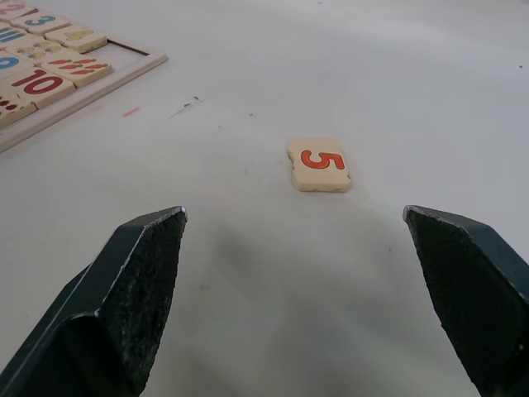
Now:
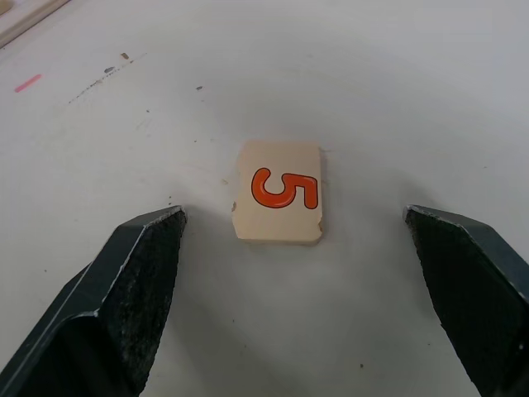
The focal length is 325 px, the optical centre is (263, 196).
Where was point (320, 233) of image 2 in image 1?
[349, 180]
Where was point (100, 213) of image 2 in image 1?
[200, 177]
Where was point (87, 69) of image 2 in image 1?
[172, 104]
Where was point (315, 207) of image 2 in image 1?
[343, 168]
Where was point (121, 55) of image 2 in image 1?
[194, 97]
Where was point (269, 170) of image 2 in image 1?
[310, 151]
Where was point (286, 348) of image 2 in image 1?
[344, 239]
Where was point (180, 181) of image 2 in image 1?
[251, 159]
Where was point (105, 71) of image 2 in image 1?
[184, 106]
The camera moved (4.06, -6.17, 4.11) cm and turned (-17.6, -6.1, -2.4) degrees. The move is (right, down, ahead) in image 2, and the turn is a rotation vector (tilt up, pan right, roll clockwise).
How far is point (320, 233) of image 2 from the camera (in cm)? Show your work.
In image 1: (349, 180)
Lens distortion: small
Without the rotation = (349, 180) rotated by (17.6, 6.1, 2.4) degrees = (397, 77)
Parallax in y = 77 − 233 = -156 px
Pixels from centre = 77 − 196 = -119 px
Depth = (focal length × move down − pixels from centre × move ahead) / parallax = (325 × (-6.17) − (-119) × 4.11) / (-156) = (-2005.25 − (-489.09)) / (-156) = -1516.16 / (-156) = 9.7 cm
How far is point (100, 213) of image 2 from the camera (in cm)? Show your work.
In image 1: (200, 177)
Lens distortion: small
Without the rotation = (200, 177) rotated by (17.6, 6.1, 2.4) degrees = (236, 71)
Parallax in y = 71 − 213 = -142 px
Pixels from centre = 71 − 196 = -125 px
Depth = (focal length × move down − pixels from centre × move ahead) / parallax = (325 × (-6.17) − (-125) × 4.11) / (-142) = (-2005.25 − (-513.75)) / (-142) = -1491.5 / (-142) = 10.5 cm
